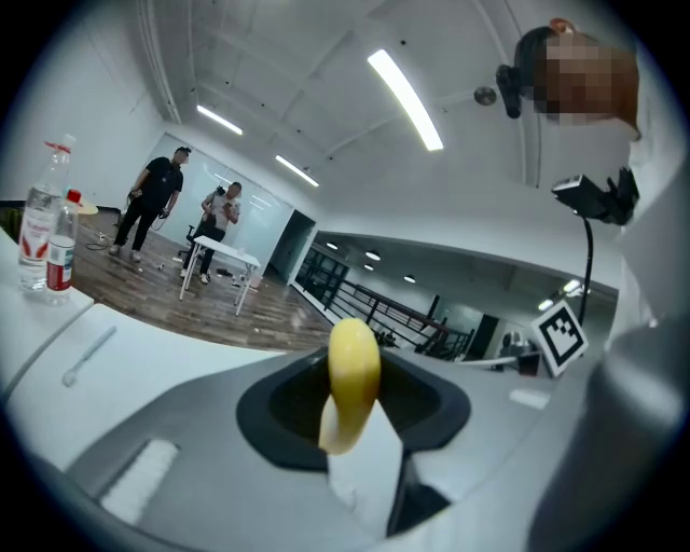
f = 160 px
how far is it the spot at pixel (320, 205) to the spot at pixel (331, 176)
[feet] 3.2 feet
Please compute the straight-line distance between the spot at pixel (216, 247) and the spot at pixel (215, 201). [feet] 3.0 feet
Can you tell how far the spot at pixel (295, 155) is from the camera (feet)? 12.7 feet
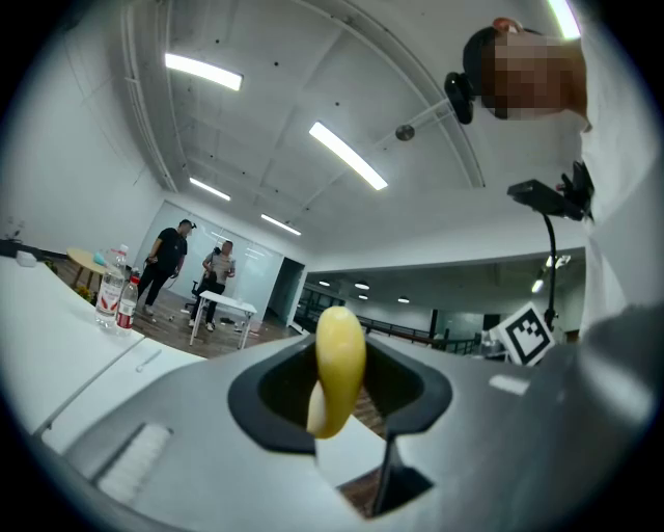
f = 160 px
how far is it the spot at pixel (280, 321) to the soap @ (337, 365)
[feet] 19.6 feet
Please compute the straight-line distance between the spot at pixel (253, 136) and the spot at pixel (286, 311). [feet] 16.9 feet
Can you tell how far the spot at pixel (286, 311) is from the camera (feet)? 17.4 feet
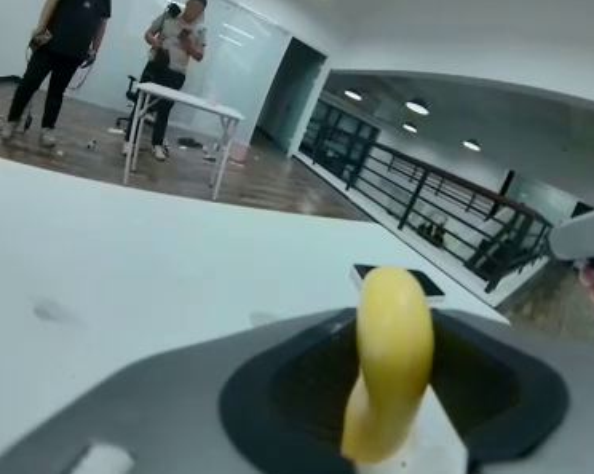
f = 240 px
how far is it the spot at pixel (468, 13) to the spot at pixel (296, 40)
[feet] 12.4 feet
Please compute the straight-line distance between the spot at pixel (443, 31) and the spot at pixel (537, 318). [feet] 12.1 feet
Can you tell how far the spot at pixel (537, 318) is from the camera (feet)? 5.1 feet
